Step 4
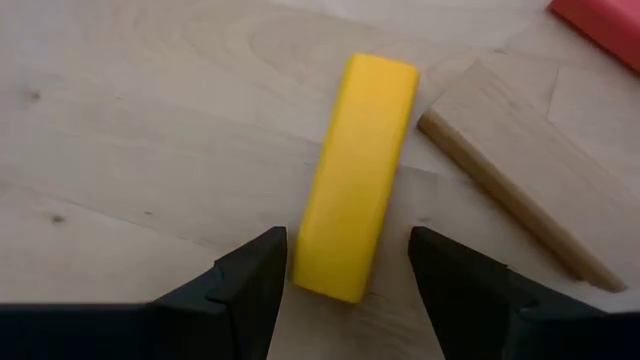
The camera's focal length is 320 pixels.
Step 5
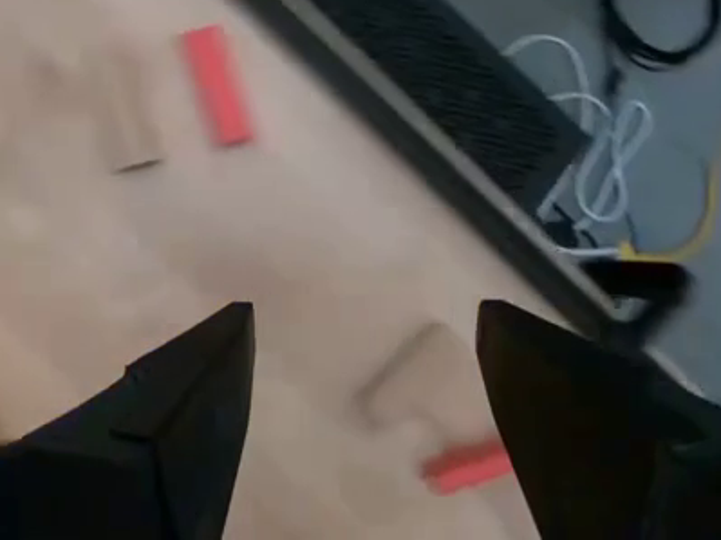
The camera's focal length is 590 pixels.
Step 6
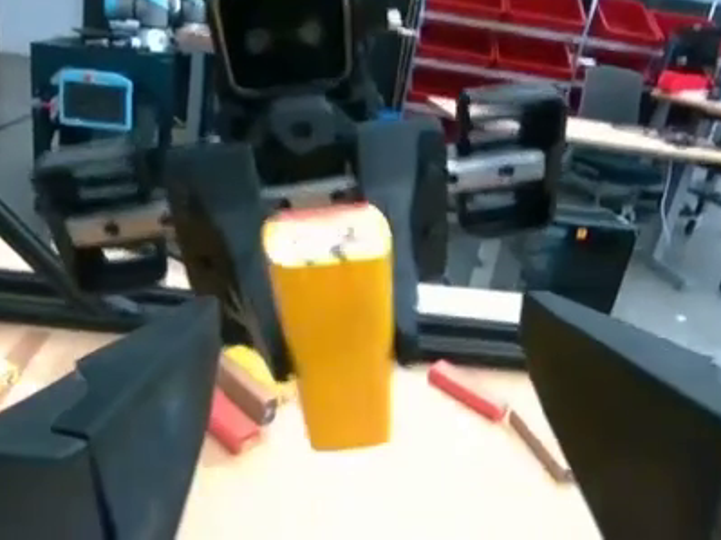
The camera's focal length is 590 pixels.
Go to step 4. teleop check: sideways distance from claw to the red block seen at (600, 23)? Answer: That's 3.0 inches to the right.
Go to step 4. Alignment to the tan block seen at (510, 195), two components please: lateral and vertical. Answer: 1.7 inches to the right and 0.8 inches up.
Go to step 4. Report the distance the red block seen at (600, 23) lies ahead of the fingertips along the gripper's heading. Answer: About 0.6 inches along the axis.
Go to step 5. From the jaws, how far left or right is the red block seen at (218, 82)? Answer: It comes to 2.8 inches to the left.
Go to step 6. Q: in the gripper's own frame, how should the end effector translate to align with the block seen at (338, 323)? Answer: Correction is 0.2 inches to the left and 0.3 inches down.
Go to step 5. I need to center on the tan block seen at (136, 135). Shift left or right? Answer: Pretty sure it's left.
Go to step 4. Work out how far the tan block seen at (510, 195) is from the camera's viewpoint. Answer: 3.7 inches or so.
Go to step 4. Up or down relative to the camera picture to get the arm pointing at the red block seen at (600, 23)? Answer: Up in the wrist-cam view.
